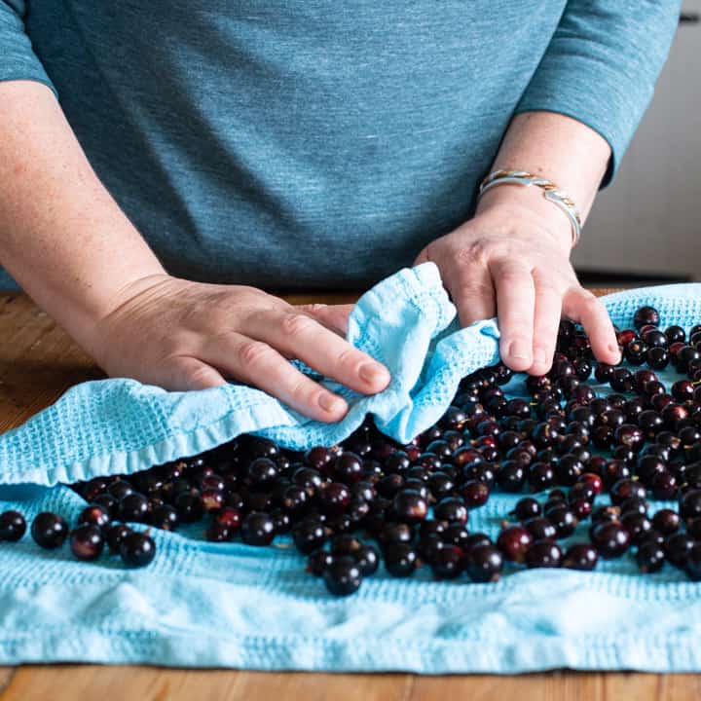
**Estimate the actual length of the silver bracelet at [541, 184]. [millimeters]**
approximately 60 millimeters

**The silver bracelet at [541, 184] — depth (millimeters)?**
approximately 936 millimeters

